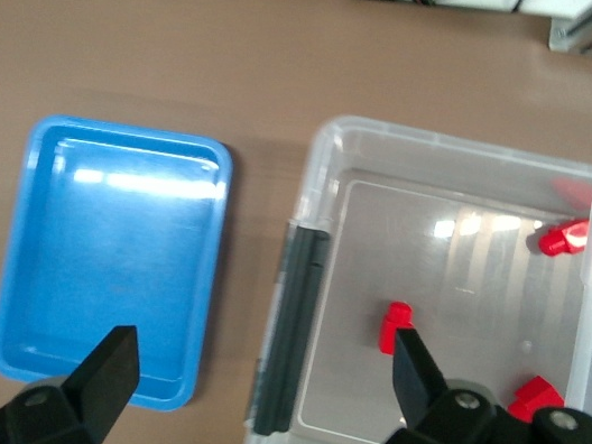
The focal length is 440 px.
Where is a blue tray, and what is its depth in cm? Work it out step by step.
Pixel: (116, 233)
Endpoints: (9, 242), (212, 279)
Apparent size = √((212 − 9)² + (279 − 242)²) = 206 px
Actual size ≈ 26.1 cm
Depth = focal length × actual size ÷ apparent size = 440 × 26.1 ÷ 206 = 55.7 cm
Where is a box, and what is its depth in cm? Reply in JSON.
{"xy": [429, 220], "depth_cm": 52.4}
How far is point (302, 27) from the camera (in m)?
0.55
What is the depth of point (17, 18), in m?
0.58
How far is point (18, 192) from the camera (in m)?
0.57
